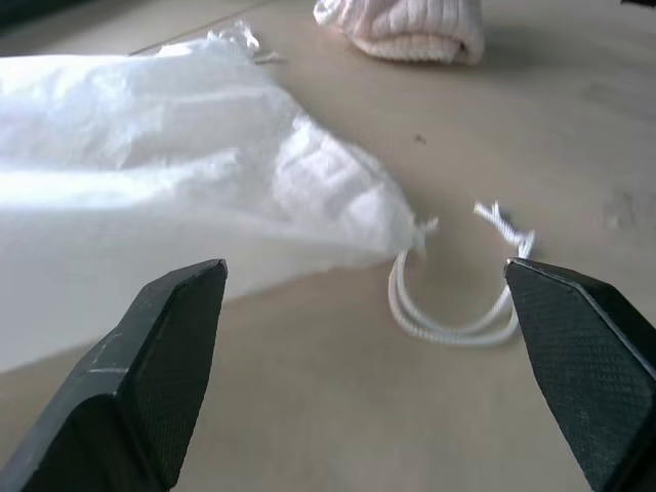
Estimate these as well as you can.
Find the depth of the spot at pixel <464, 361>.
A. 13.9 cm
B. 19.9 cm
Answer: A
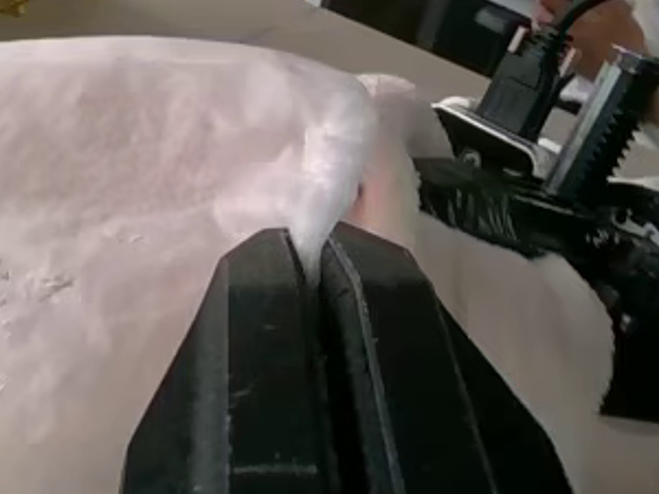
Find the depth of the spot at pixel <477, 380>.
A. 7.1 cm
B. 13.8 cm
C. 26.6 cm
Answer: A
